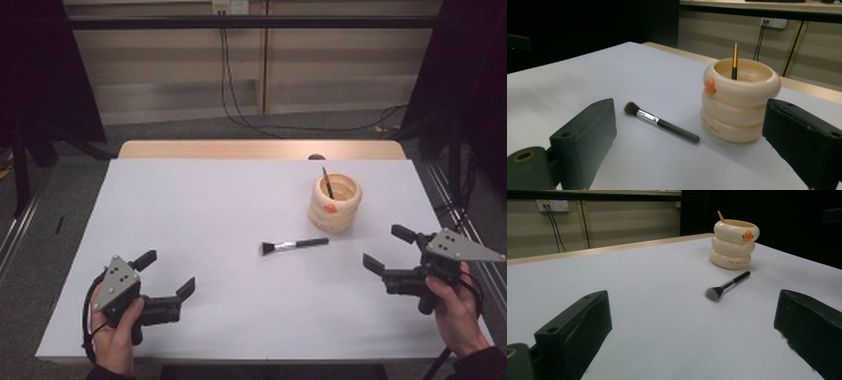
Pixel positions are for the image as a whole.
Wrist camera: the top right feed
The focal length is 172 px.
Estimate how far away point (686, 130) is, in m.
0.277
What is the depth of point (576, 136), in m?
0.061
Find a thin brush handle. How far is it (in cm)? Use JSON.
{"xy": [734, 60], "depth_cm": 26.3}
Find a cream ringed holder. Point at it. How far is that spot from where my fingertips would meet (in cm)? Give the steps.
Where the fingertips would meet: at (687, 108), depth ≈ 11.2 cm
Cream ringed holder: at (739, 98), depth ≈ 20.6 cm
Forward = object depth − fingertip depth = 20.6 − 11.2 = 9.4 cm
Right of the fingertips ≈ 7.0 cm
Down from the fingertips ≈ -0.4 cm
Straight-line distance = √(forward² + right² + down²) = √(9.4² + 7.0² + (-0.4)²) = 11.7 cm
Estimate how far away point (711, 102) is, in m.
0.238
